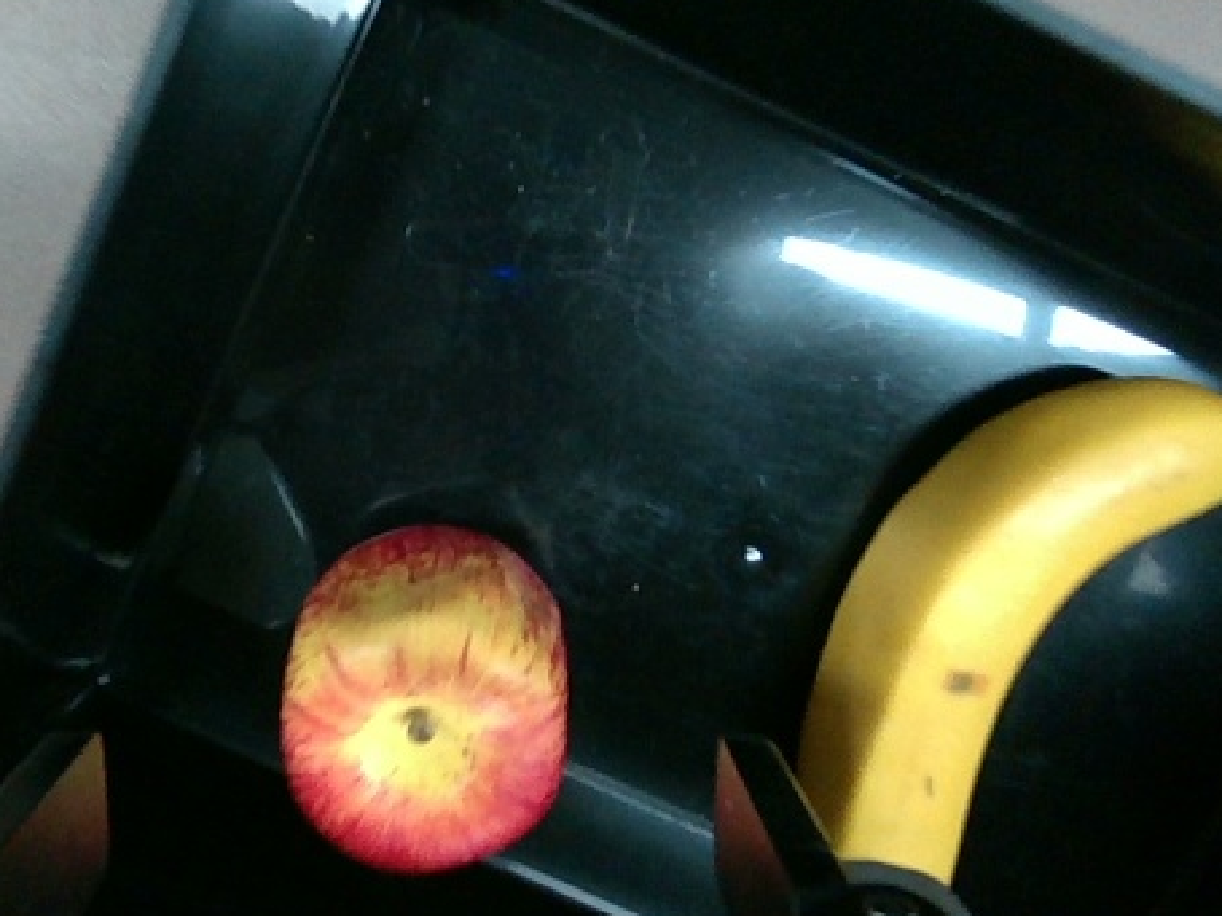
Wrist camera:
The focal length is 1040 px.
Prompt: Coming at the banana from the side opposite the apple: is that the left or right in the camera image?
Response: right

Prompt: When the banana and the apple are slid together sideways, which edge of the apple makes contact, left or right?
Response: right

